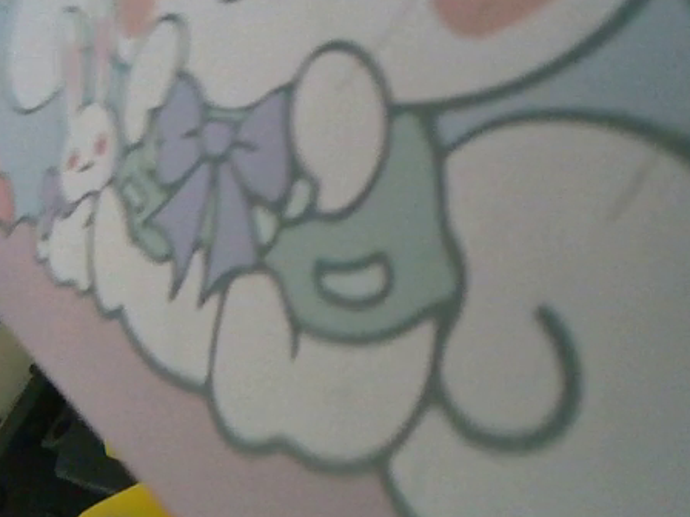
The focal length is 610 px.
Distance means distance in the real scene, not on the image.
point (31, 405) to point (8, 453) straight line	1 centimetre
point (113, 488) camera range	13 centimetres
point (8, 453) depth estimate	14 centimetres
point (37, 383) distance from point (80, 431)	2 centimetres
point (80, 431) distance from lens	14 centimetres
